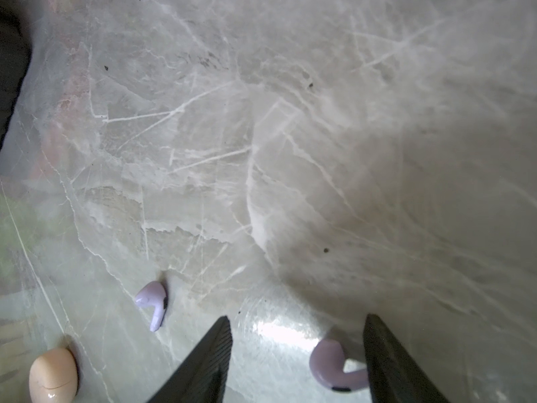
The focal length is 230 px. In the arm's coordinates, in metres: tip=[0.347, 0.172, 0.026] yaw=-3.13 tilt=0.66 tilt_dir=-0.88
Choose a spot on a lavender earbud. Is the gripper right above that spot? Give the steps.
Lavender earbud: pixel (328, 366)
Going straight down, the gripper lands at: (309, 313)
Error right in the picture: about 0.012 m
Error up in the picture: about -0.015 m
Picture right, in the arm's axes = (cos(yaw), sin(yaw)) = (cos(-3.13), sin(-3.13)) = (-1.000, -0.012)
Picture up, in the arm's axes = (-sin(yaw), cos(yaw)) = (0.012, -1.000)
Move = error right * picture right + error up * picture up = 0.012 * (-1.000, -0.012) + (-0.015) * (0.012, -1.000) = (-0.012, 0.015) m
New position = tip + move = (0.347, 0.172) + (-0.012, 0.015) = (0.335, 0.187) m
Length of the move = sqrt((-0.012)^2 + 0.015^2) = 0.019 m
Lined up (within 0.02 m)? 0.019 < 0.02, so yes
